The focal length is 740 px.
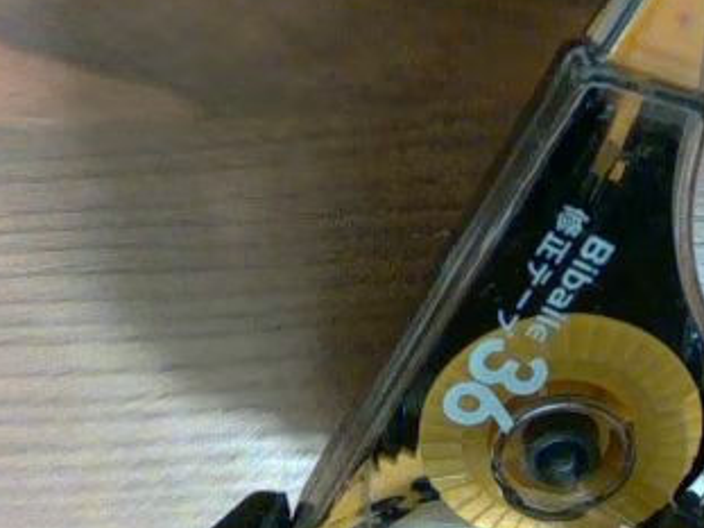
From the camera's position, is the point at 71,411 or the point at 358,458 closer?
the point at 358,458

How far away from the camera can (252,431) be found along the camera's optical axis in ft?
0.371

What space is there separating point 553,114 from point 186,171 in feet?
0.165

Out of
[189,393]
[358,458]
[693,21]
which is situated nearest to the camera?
[693,21]

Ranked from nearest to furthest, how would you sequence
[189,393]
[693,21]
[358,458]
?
1. [693,21]
2. [358,458]
3. [189,393]

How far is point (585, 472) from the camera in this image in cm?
7.4

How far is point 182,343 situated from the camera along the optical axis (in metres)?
0.108

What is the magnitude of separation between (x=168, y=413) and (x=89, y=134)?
4.2cm

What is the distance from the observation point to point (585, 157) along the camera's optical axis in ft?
0.209

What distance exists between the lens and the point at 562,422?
72 millimetres

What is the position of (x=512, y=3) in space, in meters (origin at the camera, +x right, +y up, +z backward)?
(0.019, 0.030, -0.083)

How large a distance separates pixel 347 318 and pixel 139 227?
3.0 centimetres

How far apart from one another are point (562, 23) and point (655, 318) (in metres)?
0.037

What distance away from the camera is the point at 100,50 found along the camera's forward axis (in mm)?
93

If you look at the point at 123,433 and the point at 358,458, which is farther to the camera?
the point at 123,433

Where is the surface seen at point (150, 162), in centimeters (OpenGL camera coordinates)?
(-2.5, 1.3, -9.7)

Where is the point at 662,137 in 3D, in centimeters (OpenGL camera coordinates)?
(2.8, 1.1, -6.3)

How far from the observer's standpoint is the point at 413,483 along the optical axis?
0.256 feet

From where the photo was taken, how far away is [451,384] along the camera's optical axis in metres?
0.072

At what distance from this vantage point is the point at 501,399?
72 mm

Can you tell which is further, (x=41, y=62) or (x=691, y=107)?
(x=41, y=62)
